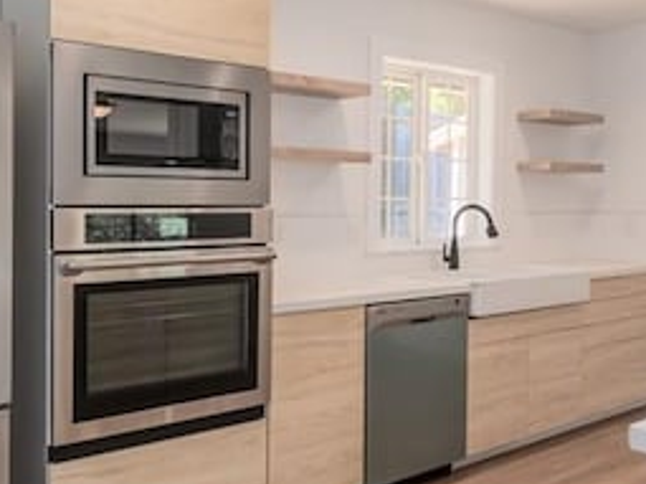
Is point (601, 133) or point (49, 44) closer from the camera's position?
point (49, 44)

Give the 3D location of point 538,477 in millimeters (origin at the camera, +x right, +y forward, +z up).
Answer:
(1026, 3375, -1110)

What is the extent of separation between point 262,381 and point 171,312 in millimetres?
446

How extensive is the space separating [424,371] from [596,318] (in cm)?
134

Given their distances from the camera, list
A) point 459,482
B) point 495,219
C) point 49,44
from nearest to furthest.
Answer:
point 49,44
point 459,482
point 495,219

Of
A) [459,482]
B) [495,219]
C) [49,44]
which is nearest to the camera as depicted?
[49,44]

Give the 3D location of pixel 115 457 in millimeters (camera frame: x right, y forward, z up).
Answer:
(-663, 2329, -685)

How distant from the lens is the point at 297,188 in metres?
3.36

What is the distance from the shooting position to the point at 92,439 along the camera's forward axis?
2269mm

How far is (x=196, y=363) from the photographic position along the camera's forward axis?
246 cm

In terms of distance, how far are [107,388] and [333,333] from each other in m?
0.93

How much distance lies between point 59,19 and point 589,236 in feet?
12.5

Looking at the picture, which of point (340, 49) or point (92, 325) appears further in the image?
point (340, 49)

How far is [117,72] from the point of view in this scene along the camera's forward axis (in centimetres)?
224

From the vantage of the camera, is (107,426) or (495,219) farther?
(495,219)

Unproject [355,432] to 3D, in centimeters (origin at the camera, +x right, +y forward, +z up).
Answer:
(14, 295, -78)

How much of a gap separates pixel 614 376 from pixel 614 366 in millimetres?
59

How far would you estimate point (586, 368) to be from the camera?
391 centimetres

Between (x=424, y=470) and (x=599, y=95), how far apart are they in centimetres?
297

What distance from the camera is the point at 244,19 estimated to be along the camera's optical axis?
2533mm

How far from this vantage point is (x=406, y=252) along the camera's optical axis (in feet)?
12.6

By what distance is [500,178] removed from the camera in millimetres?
4298

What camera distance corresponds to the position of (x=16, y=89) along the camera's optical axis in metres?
2.40
